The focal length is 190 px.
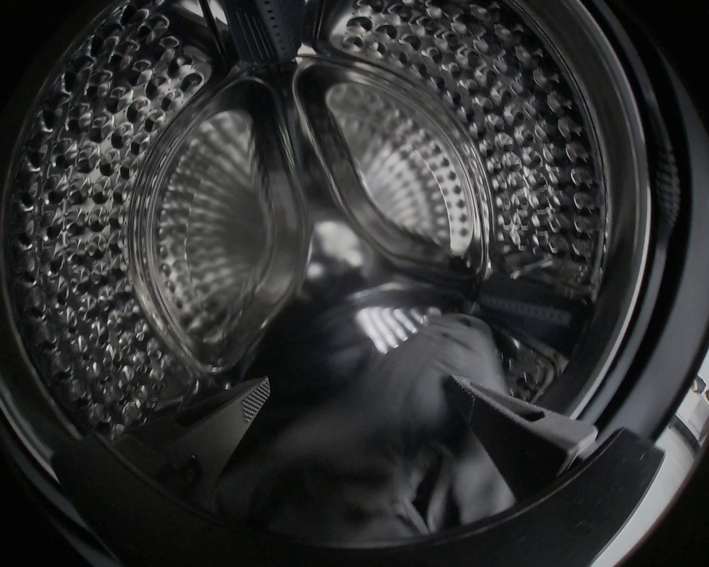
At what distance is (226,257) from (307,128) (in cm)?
16.5

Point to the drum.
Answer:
[88, 221]

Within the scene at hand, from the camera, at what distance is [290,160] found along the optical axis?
168 mm

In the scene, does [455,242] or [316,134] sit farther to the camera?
[455,242]

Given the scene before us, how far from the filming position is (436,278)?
0.254 m

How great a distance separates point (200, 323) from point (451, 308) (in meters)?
0.369

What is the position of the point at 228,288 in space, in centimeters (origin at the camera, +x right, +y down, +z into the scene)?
(-14.5, 0.6, 19.8)

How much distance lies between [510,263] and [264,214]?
13.16 inches

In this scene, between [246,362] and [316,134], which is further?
[246,362]

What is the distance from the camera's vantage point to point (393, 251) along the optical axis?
0.708 ft

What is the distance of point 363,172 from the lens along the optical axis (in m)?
0.189

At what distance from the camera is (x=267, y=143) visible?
0.165 metres

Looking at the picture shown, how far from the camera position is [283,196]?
0.174 m

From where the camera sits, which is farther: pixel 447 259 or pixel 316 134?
pixel 447 259

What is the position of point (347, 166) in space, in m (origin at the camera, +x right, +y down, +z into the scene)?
(-0.006, -0.121, 0.182)

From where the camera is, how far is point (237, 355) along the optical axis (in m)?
0.219

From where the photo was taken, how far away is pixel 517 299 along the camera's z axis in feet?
0.640

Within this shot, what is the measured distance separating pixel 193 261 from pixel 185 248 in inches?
0.74
